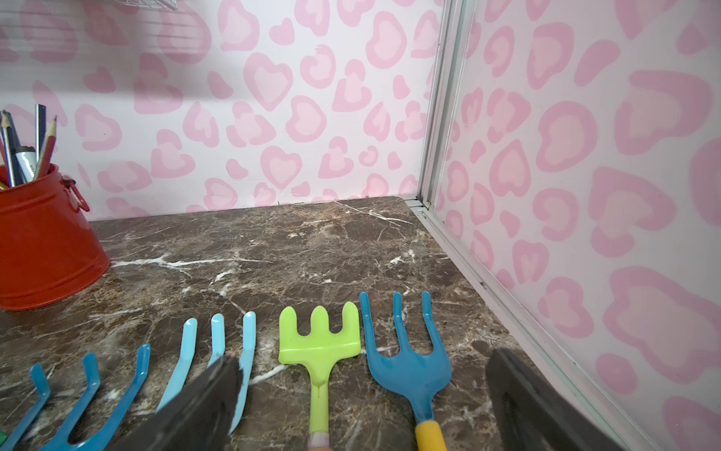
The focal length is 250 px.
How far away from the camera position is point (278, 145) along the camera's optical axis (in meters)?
0.452

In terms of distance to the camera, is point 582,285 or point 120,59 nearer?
point 582,285

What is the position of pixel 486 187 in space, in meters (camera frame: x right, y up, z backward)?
(0.206, 0.058, -0.405)

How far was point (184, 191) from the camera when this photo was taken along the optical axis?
45.1 centimetres

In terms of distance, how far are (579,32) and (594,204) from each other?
165 millimetres

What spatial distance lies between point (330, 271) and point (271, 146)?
25.6cm

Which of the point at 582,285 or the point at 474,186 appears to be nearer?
the point at 582,285

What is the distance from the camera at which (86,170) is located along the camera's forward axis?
0.405 meters

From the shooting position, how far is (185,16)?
350mm

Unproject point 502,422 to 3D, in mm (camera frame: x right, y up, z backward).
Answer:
(49, -61, -85)

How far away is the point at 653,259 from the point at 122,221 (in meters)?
0.664

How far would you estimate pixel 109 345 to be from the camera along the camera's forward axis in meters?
0.231

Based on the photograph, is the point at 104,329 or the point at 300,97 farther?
the point at 300,97

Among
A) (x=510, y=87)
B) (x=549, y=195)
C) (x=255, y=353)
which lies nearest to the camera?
(x=255, y=353)

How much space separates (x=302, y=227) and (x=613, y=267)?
37.5 centimetres

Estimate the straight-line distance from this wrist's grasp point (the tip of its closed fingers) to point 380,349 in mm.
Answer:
153

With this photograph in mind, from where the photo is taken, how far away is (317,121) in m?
0.448

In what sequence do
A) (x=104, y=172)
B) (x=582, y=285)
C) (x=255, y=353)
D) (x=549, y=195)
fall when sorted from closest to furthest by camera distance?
(x=255, y=353), (x=582, y=285), (x=549, y=195), (x=104, y=172)

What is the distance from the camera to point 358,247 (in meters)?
0.365

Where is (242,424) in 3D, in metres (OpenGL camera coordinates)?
(-0.084, -0.135, -0.185)

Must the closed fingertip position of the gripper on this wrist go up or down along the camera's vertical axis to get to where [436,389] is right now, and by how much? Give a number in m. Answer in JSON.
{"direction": "down", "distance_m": 0.067}

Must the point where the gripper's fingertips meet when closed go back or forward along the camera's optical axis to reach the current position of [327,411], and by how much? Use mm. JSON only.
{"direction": "forward", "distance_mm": 87}

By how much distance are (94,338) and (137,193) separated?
0.933ft

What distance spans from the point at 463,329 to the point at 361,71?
396mm

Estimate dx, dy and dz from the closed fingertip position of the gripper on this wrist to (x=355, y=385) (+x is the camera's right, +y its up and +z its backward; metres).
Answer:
(-0.007, -0.072, -0.115)

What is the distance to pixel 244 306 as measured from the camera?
272mm

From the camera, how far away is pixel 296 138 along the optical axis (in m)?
0.454
